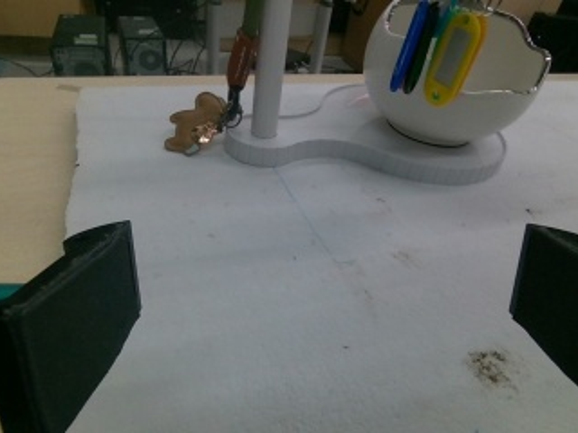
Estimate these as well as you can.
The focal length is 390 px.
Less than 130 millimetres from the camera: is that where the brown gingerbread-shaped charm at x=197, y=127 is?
No.
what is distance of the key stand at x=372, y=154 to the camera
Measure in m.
0.304 metres.
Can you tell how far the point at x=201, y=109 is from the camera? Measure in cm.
29.8 centimetres.
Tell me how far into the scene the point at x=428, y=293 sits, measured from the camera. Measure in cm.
21.2 centimetres.
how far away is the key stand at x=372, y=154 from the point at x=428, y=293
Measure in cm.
12.9 centimetres.
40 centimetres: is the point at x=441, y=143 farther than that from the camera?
No.
